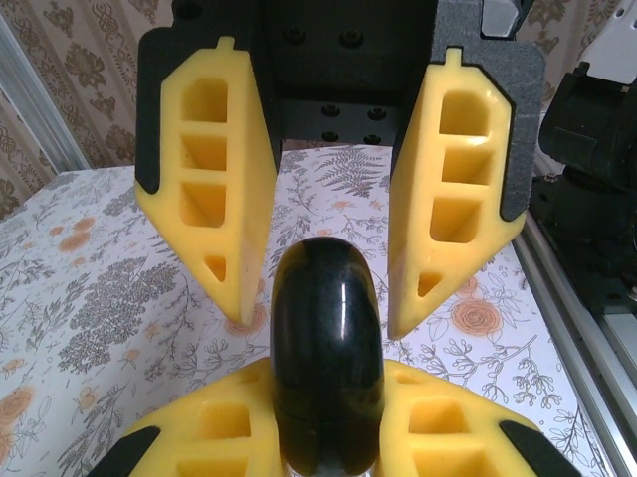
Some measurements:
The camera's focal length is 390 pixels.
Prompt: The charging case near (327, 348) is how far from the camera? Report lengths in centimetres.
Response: 6.1 cm, roughly.

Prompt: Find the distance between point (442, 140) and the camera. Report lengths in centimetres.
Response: The depth is 8.4 cm.

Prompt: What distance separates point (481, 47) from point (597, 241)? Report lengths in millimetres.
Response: Just about 345 mm.

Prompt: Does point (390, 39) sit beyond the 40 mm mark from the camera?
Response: yes

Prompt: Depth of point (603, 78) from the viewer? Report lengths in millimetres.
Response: Roughly 279 mm from the viewpoint.

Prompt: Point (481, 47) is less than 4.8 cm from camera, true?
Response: no

